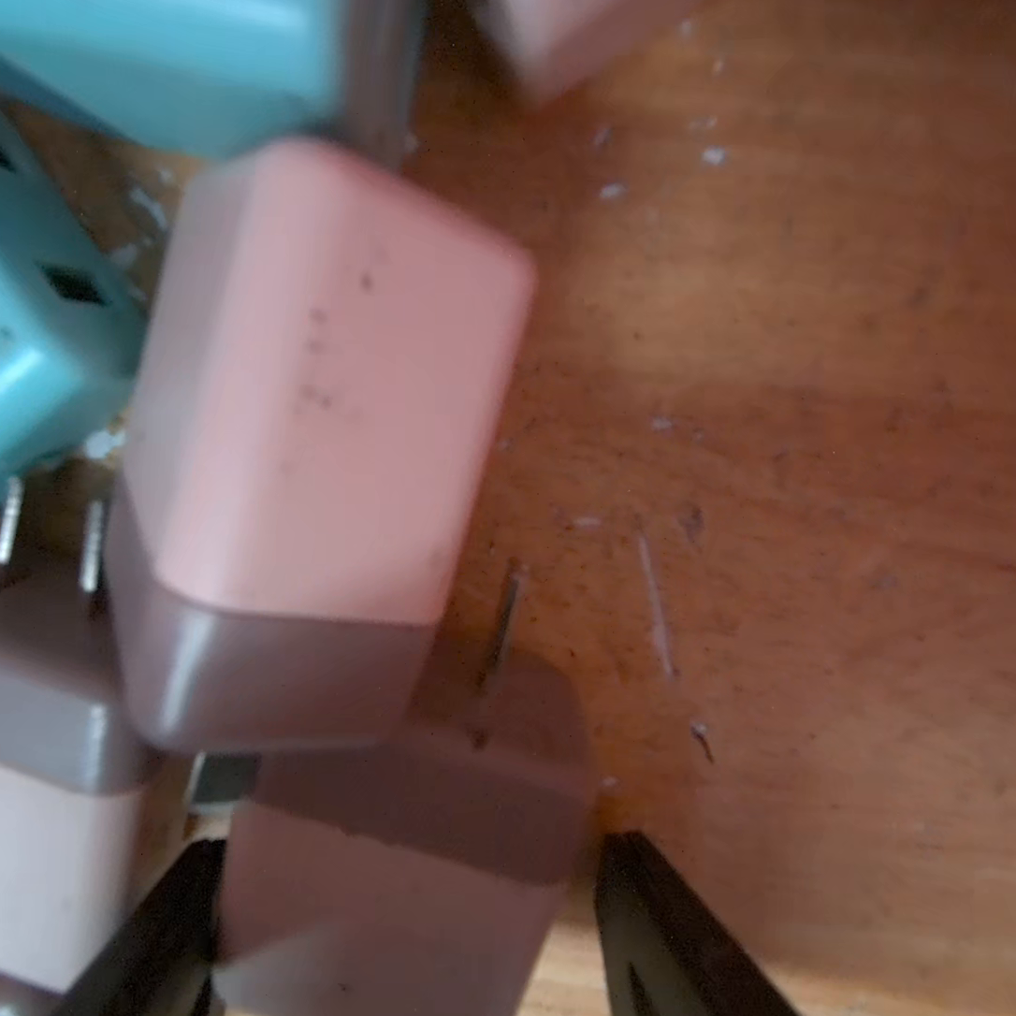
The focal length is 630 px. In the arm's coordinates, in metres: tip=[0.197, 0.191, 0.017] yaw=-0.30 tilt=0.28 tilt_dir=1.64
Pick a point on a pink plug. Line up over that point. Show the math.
Pink plug: pixel (392, 900)
Spot straight below the gripper: (419, 872)
Offset right in the image ≈ -0.002 m
Offset up in the image ≈ 0.012 m, after correcting for the viewing angle (in raw pixels, the point is below the landing spot)
Image right, in the arm's axes = (cos(yaw), sin(yaw)) = (cos(-0.30), sin(-0.30)) = (0.955, -0.296)
Image up, in the arm's axes = (-sin(yaw), cos(yaw)) = (0.296, 0.955)
Move = offset right · image right + offset up · image up = -0.002 · (0.955, -0.296) + 0.012 · (0.296, 0.955) = (0.002, 0.012) m
Goal = tip + move = (0.197, 0.191) + (0.002, 0.012) = (0.199, 0.203) m
Distance to move = √(0.002² + 0.012²) = 0.012 m
Lined up to begin with (within 0.02 m)? 0.012 < 0.02, so yes
